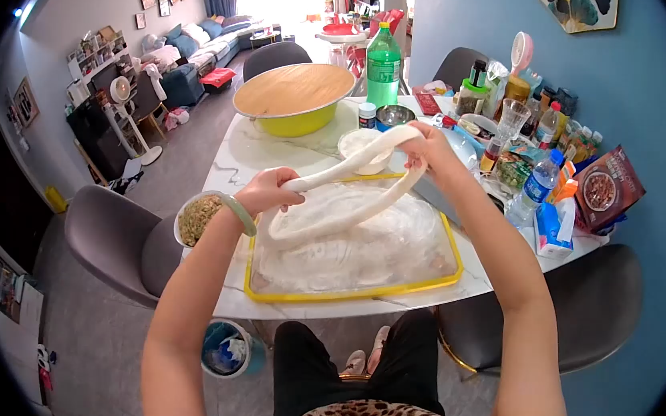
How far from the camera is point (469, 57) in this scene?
1116mm

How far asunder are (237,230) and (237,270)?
8.20 inches

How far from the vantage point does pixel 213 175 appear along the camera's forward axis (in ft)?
2.236

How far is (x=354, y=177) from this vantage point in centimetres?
60.1

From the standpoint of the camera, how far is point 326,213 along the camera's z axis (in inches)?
21.30

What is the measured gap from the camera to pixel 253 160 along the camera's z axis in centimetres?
69.3

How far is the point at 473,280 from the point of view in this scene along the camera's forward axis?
42.7 cm

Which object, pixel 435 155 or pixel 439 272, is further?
pixel 439 272

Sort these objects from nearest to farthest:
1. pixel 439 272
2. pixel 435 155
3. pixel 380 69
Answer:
pixel 435 155, pixel 439 272, pixel 380 69

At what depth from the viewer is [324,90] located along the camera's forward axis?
671mm

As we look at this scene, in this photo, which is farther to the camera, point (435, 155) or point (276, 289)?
point (276, 289)

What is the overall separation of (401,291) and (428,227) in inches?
6.06

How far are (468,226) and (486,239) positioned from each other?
3.8 cm

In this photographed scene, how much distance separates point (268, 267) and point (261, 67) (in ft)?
2.717

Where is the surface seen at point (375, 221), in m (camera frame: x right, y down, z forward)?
(0.090, 0.030, 0.519)

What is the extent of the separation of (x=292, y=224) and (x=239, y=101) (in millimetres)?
436

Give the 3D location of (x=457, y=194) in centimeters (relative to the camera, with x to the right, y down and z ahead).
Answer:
(18.3, -1.9, 32.9)

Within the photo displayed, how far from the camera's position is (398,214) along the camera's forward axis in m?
0.525

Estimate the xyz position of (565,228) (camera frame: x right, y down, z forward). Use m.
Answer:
(0.540, 0.055, 0.378)

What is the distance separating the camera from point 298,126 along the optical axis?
0.750 meters

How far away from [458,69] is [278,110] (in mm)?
1193

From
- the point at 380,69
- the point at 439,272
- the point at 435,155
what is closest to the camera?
the point at 435,155

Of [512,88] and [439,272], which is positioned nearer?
[439,272]
